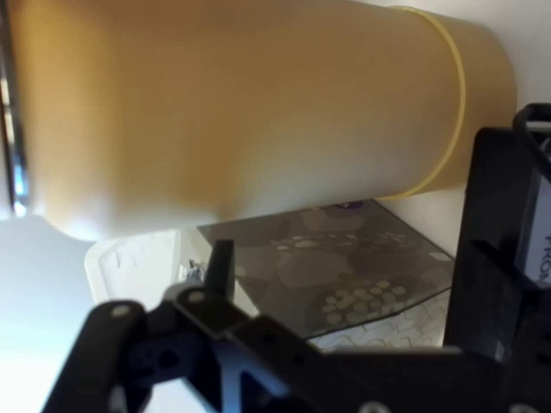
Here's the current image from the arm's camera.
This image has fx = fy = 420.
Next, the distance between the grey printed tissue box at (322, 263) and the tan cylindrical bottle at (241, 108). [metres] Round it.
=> About 0.11 m
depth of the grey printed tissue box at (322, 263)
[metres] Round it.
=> About 0.21 m
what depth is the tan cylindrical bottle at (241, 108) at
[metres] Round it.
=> About 0.12 m
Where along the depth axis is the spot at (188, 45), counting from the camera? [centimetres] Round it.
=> About 11 cm
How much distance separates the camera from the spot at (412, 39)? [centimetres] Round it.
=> About 16 cm
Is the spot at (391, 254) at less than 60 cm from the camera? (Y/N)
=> Y
